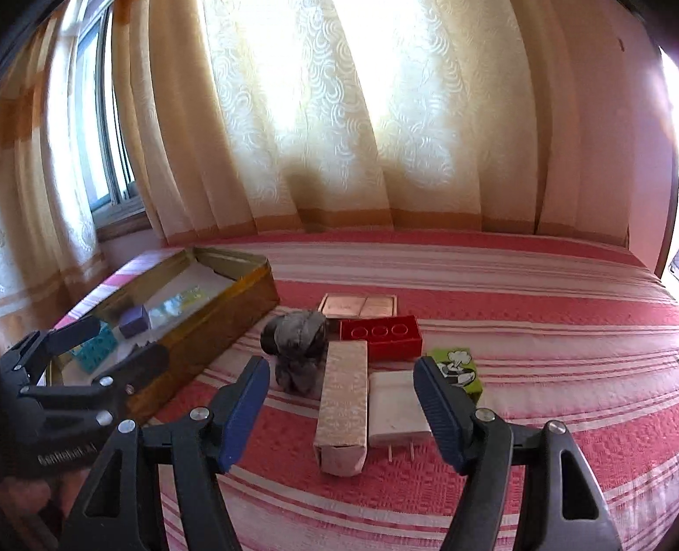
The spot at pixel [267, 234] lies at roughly 0.503 metres from the camera.
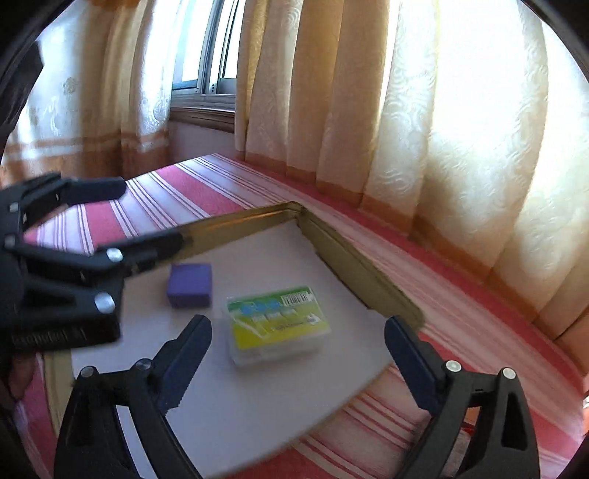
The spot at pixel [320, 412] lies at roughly 0.135 metres from the camera.
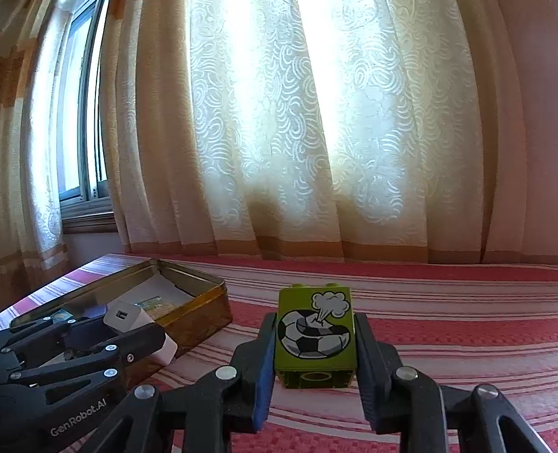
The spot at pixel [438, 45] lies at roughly 0.327 metres from the camera.
